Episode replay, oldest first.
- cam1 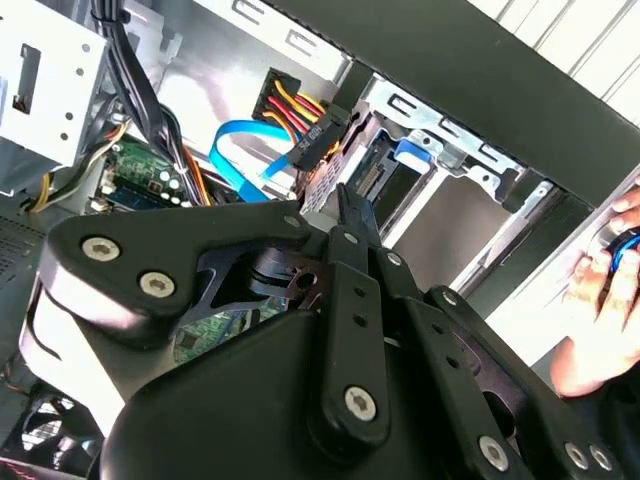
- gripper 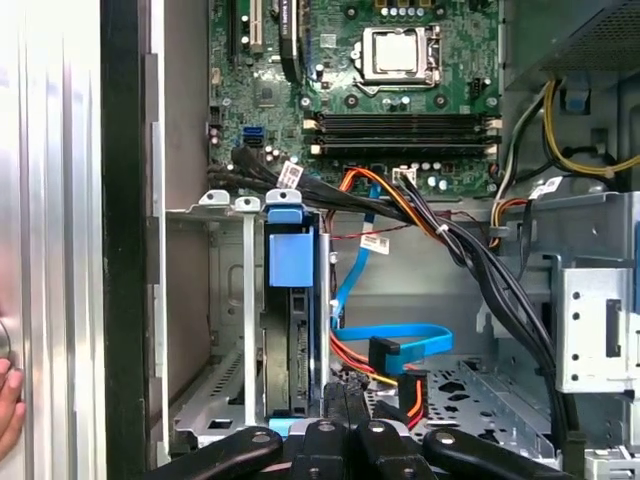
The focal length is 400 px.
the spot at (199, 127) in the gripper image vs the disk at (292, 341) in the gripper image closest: The disk at (292, 341) in the gripper image.
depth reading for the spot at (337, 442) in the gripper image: 10.6cm.
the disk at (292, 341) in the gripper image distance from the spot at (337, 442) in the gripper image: 9.8cm.
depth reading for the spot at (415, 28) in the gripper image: 32.4cm.
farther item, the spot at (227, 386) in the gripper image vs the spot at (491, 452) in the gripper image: The spot at (227, 386) in the gripper image.
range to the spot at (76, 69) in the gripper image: 35.2cm.
